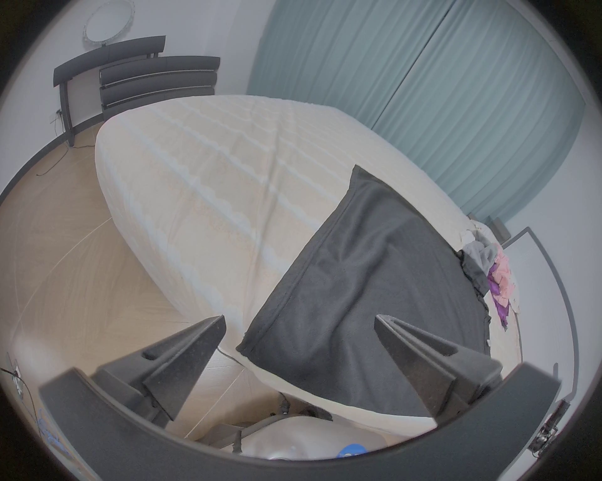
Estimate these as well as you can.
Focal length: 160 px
**Question:** What's the extra depth of the surface at (390, 128) beyond the surface at (293, 145), in centimetres? Number only.
**Answer:** 85.5

**Question:** Which is the more distant of the surface at (211, 208) and the surface at (197, 151)?
**Answer:** surface at (197, 151)

**Question:** Tell me which of the surface at (372, 246) and the surface at (283, 115) is more distant from the lens.
**Answer:** surface at (283, 115)

